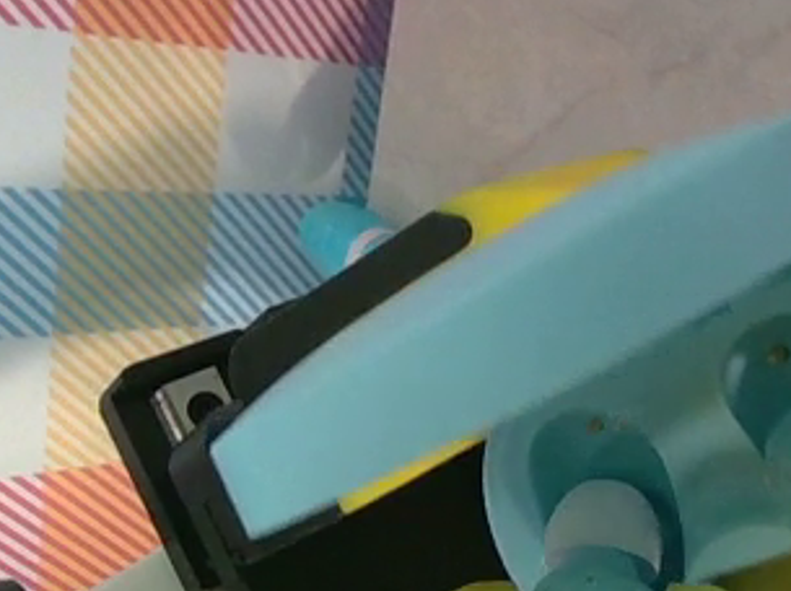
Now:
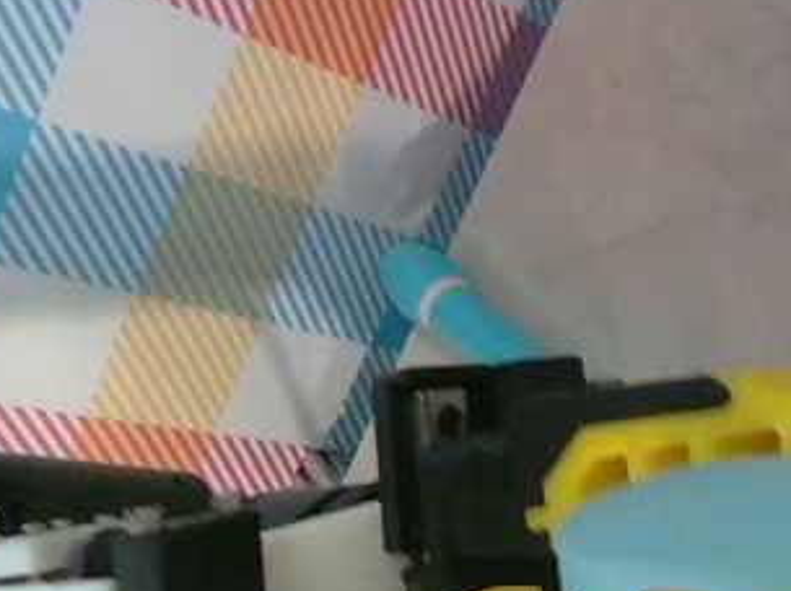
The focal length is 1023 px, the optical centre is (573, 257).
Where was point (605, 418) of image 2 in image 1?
moved
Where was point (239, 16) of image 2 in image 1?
[62, 13]
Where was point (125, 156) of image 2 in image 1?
out of view
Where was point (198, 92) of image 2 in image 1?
[45, 106]
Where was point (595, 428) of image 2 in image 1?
moved
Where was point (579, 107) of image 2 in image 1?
[454, 10]
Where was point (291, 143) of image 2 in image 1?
[168, 133]
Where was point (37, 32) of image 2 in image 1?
out of view
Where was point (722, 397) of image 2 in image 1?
moved
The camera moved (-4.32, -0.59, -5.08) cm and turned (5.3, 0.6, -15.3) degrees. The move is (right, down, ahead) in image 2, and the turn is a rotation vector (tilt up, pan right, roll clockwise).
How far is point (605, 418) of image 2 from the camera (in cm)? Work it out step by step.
In image 1: it moved, so can't triangulate
Estimated depth ≈ 16.3 cm
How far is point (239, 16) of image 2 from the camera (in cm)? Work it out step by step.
In image 1: (62, 13)
Lens distortion: small
With the camera's turn undone = (62, 13) rotated by (-5.3, -0.6, 15.3) degrees = (130, -15)
Disparity in x = 130 - 239 = -109 px
Pixels from centre = 130 - 573 = -443 px
Depth = (focal length · move right - pixels from centre · move ahead) / disparity = (1023 · (-4.32) - (-443) · (-5.08)) / (-109) = (-4419.36 - 2250.44) / (-109) = -6669.8 / (-109) = 61.2 cm
